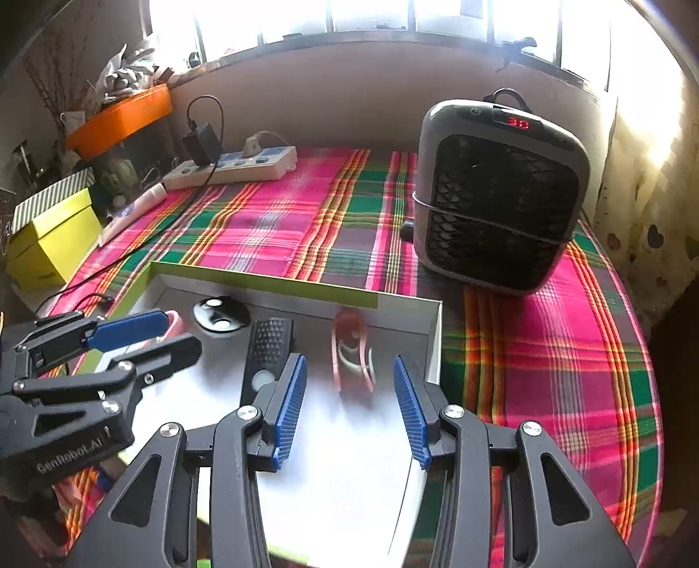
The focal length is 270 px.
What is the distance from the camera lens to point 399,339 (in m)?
0.171

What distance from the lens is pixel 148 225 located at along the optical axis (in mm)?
313

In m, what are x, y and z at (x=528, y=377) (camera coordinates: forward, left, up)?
(0.144, -0.122, -0.056)

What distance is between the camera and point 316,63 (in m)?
0.338

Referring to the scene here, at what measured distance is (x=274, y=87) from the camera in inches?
14.88

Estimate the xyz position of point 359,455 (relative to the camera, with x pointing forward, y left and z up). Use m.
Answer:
(0.126, -0.007, -0.087)

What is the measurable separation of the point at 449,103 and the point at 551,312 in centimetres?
17.6

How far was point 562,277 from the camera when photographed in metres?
0.199

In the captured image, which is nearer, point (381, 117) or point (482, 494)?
point (482, 494)

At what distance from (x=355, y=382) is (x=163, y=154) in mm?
627

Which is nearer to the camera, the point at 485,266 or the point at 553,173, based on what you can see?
the point at 553,173

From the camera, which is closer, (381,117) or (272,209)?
(272,209)

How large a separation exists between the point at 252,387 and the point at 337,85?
18.58 inches

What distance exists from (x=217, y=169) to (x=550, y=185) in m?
0.419

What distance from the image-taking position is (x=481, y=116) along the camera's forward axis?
0.113 meters

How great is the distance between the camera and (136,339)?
129mm

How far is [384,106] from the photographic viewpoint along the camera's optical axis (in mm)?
376
